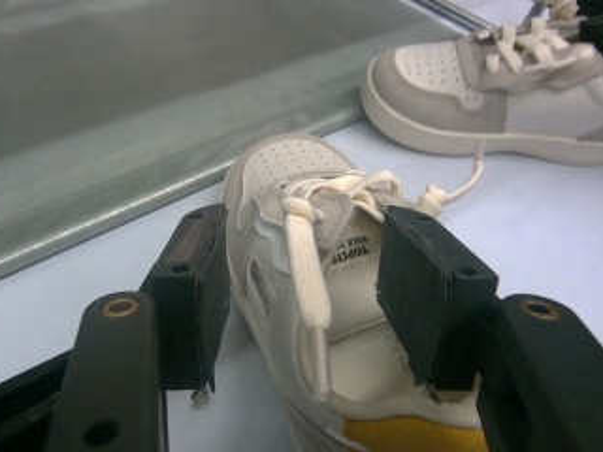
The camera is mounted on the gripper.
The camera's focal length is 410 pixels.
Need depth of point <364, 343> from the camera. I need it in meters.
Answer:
Measured from the camera, point <364, 343> is 0.12m away.
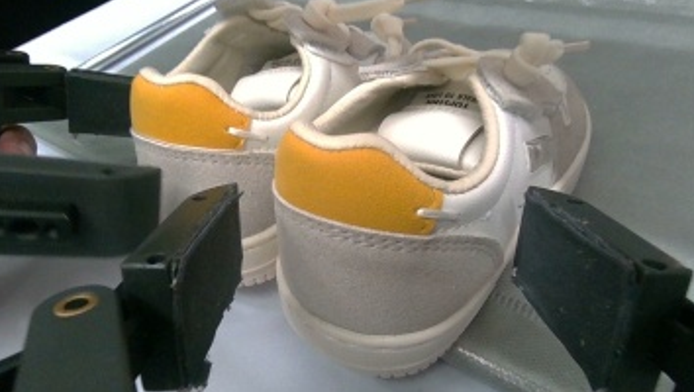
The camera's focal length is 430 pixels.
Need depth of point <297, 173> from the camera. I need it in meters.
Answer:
Measured from the camera, point <297, 173> is 0.09m away.
